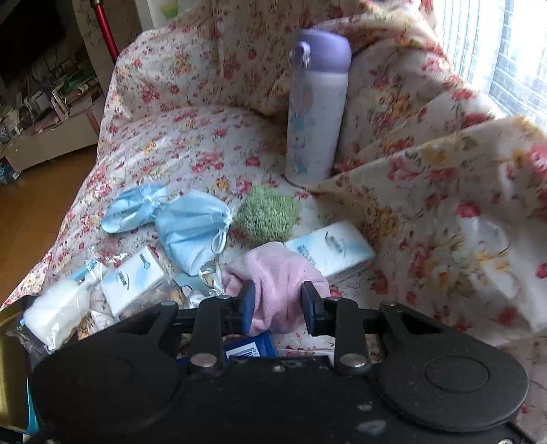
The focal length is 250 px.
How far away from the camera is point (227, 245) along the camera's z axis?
28.1cm

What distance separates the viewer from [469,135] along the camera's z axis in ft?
0.40

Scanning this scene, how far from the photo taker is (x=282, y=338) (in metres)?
0.21

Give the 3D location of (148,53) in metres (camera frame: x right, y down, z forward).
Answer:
(-0.335, -0.433, 0.472)

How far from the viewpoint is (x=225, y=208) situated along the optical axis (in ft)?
0.85

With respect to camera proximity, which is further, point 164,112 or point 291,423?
point 164,112

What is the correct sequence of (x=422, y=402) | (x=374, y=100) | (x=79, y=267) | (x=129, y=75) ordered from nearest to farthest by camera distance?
(x=422, y=402) → (x=374, y=100) → (x=79, y=267) → (x=129, y=75)

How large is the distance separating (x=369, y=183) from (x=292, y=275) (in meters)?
0.13

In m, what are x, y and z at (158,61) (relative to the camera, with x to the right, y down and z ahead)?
(-0.305, -0.407, 0.483)

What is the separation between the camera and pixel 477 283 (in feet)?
0.36

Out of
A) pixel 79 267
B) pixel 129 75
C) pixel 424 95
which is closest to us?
pixel 424 95

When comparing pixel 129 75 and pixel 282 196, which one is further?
pixel 129 75

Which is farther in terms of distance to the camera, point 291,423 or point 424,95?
point 424,95

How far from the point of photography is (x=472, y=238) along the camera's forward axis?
0.12 meters

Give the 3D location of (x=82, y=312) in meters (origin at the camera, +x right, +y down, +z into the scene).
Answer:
(-0.216, 0.095, 0.202)

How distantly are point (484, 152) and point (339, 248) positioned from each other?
15.4 centimetres

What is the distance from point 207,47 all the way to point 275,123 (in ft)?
0.90

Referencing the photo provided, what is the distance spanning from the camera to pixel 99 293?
0.821ft

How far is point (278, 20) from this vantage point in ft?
1.15

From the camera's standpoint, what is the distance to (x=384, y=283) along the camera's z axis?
0.22m

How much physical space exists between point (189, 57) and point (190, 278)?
0.54 m

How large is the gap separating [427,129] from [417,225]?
77mm

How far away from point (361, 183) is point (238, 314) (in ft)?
0.56
